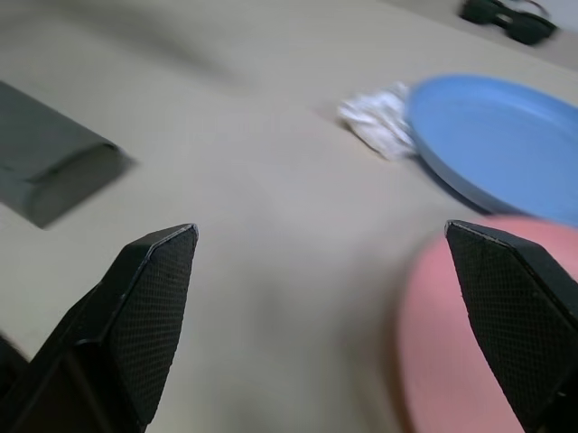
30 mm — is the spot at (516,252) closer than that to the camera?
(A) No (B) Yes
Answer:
(A) No
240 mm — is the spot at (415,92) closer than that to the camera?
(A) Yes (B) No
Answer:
(B) No
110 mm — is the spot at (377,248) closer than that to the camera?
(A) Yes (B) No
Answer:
(B) No
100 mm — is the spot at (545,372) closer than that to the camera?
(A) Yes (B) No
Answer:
(A) Yes
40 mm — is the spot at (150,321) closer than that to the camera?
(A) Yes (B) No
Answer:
(B) No
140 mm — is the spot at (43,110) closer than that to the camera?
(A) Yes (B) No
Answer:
(B) No
